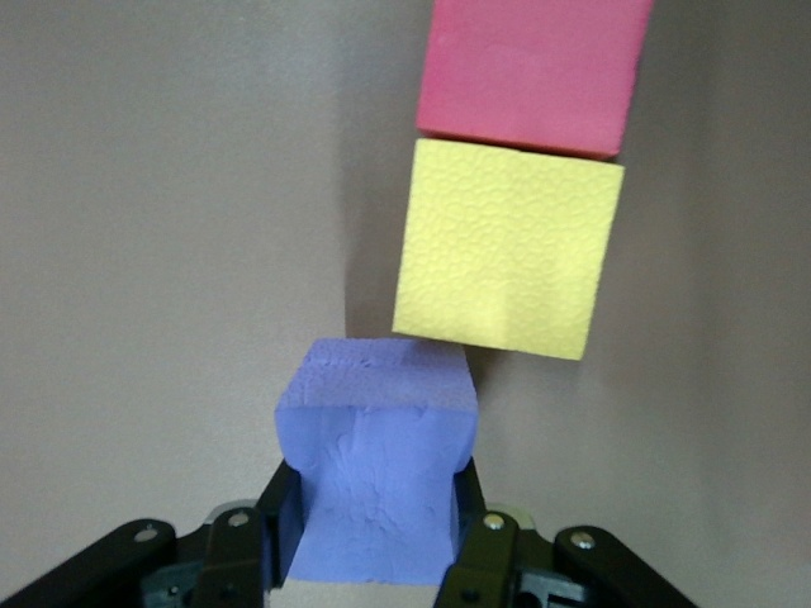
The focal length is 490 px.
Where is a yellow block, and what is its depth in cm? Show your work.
Location: (508, 227)
Endpoints: (406, 234), (601, 263)
Size in the image = √((601 - 406)² + (263 - 234)²) = 197 px
True size ≈ 5.8 cm
Distance = focal length × true size / size in the image = 490 × 5.8 / 197 = 14.4 cm
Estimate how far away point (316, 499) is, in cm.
14.0
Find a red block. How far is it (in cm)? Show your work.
Location: (534, 75)
Endpoints: (427, 52), (634, 81)
Size in the image = √((634 - 427)² + (81 - 52)²) = 209 px
True size ≈ 5.8 cm
Distance = focal length × true size / size in the image = 490 × 5.8 / 209 = 13.6 cm
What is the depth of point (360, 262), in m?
0.210
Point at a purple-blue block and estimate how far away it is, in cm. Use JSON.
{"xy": [378, 414], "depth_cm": 13.4}
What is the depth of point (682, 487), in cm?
23.3
